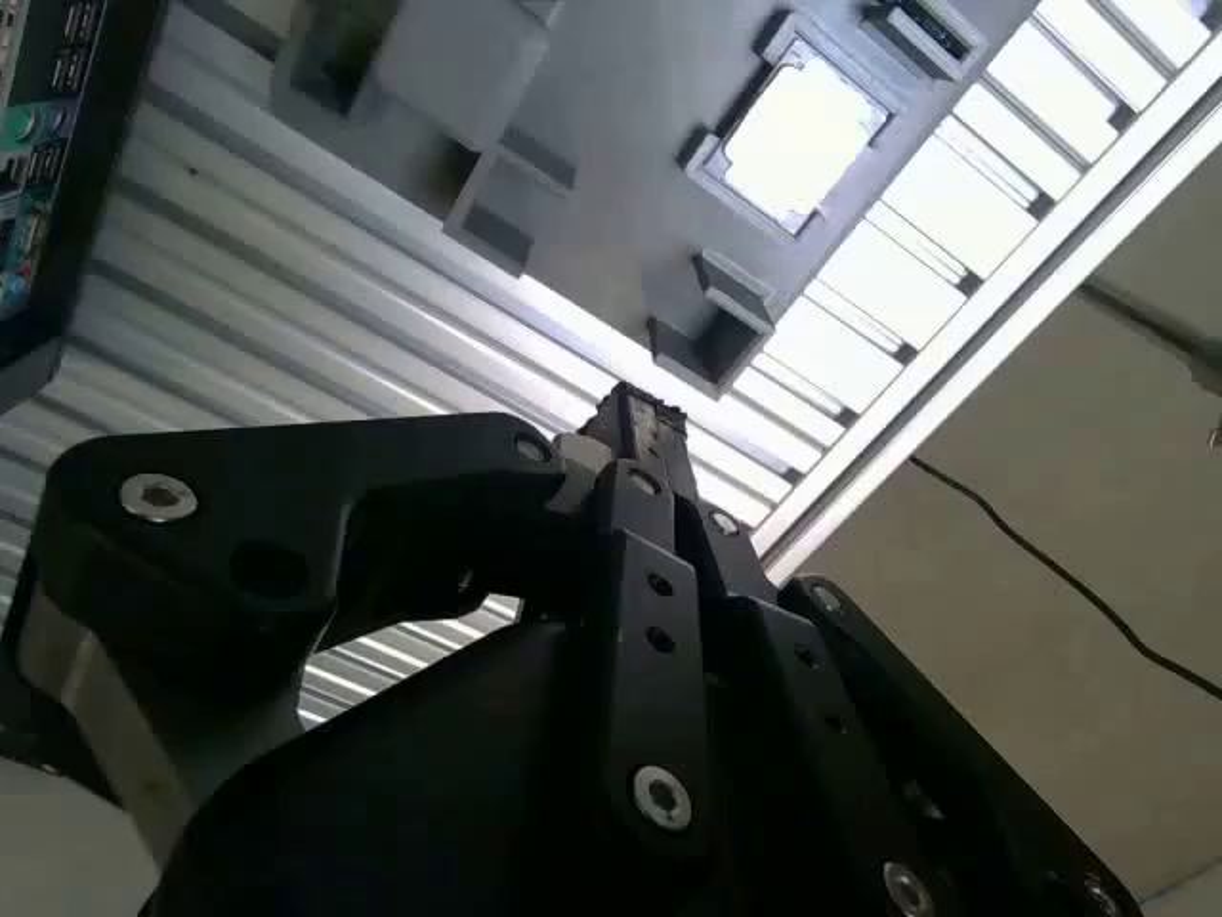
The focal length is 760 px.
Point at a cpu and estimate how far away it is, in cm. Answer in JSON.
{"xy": [802, 140], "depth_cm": 27.8}
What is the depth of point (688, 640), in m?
0.085
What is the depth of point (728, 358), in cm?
30.6
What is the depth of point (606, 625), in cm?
8.1
